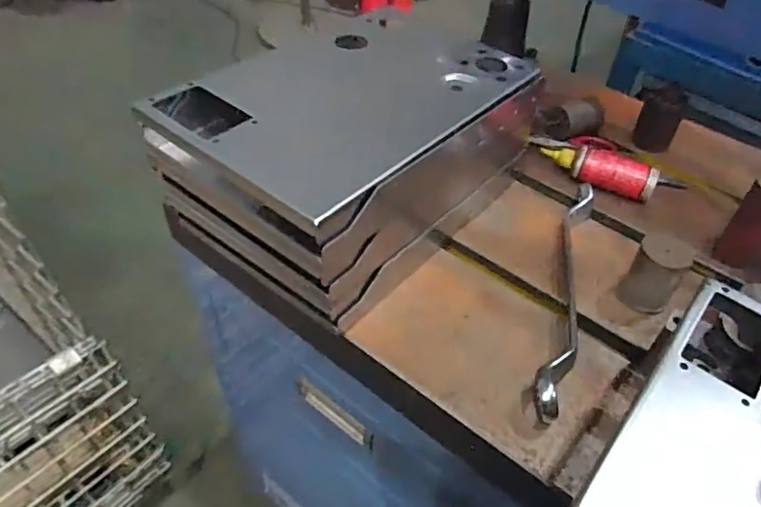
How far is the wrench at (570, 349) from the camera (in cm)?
51.7
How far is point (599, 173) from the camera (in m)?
0.625
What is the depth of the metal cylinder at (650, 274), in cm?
51.0
